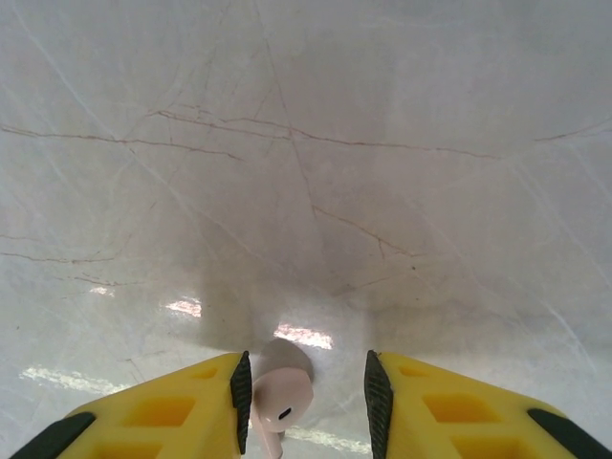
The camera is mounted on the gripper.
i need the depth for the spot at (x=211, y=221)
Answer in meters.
0.089 metres.
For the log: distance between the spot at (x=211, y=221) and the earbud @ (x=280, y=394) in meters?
0.049 metres.
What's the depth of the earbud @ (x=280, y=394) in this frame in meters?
0.099 metres.
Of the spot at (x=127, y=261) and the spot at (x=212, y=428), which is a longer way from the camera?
The spot at (x=127, y=261).
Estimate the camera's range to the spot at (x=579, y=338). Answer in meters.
0.096 metres.
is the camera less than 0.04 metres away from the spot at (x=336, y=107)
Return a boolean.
False
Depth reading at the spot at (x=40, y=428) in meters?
0.114 metres.
